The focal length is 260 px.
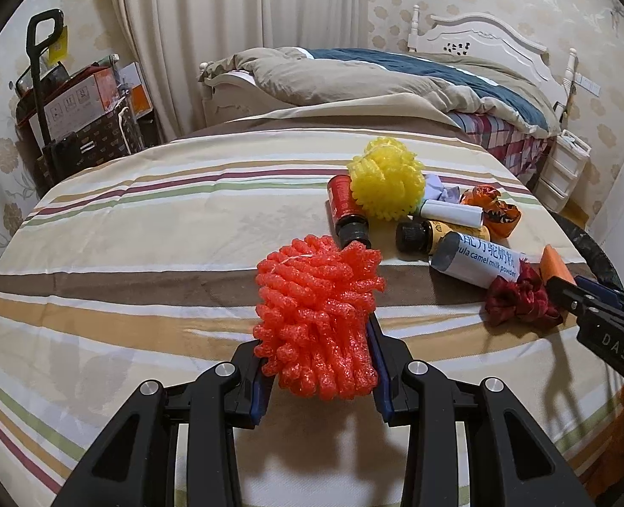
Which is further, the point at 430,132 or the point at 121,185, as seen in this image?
the point at 430,132

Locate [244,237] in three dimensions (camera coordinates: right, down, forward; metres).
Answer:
(-0.049, -0.012, 0.186)

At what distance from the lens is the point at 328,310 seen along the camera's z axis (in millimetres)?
84

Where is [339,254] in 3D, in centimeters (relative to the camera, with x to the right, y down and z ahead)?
(1.1, 0.0, 10.1)

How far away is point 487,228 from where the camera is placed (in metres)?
0.168

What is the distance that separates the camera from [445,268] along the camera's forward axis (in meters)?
0.139

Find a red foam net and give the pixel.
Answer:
[317, 314]

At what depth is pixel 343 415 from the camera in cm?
10.5

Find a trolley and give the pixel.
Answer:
(38, 81)

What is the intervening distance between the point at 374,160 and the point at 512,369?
163 millimetres

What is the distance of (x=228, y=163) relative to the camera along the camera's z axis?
0.266 m

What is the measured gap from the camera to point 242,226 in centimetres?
19.4

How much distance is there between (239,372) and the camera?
7.6 centimetres

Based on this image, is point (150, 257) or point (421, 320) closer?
point (421, 320)

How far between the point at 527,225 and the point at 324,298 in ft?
0.787

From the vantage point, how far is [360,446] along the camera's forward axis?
0.093m

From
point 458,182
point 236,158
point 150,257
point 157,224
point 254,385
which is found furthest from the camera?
point 236,158

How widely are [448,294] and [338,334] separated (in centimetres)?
10.2

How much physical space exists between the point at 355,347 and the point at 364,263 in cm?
3.2
